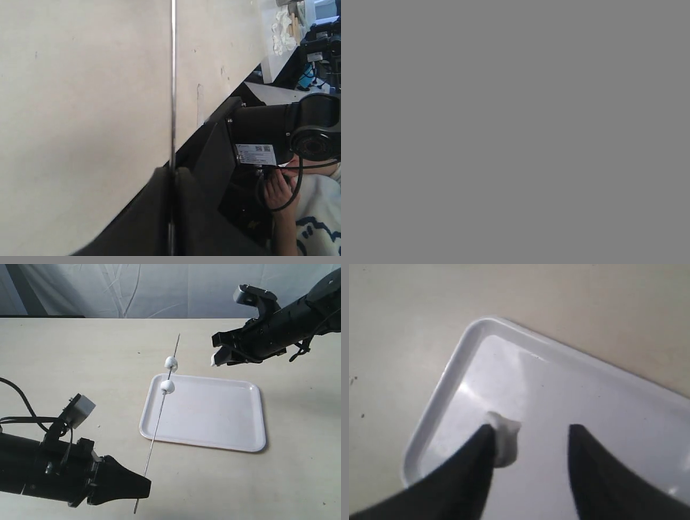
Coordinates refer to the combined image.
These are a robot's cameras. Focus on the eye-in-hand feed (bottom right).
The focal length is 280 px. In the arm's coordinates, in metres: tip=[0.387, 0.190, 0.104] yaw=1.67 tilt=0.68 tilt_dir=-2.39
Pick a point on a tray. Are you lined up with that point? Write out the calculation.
Tray: pixel (609, 416)
Going straight down, the gripper lands at: (595, 433)
Offset right in the image ≈ 0.011 m
Offset up in the image ≈ 0.013 m
Image right, in the arm's axes = (cos(yaw), sin(yaw)) = (cos(1.67), sin(1.67)) = (-0.099, 0.995)
Image up, in the arm's axes = (-sin(yaw), cos(yaw)) = (-0.995, -0.099)
Move = offset right · image right + offset up · image up = 0.011 · (-0.099, 0.995) + 0.013 · (-0.995, -0.099) = (-0.014, 0.010) m
New position = tip + move = (0.387, 0.190) + (-0.014, 0.010) = (0.373, 0.200) m
Distance to move = √((-0.014)² + 0.010²) = 0.017 m
Lined up (within 0.02 m)? 0.017 < 0.02, so yes
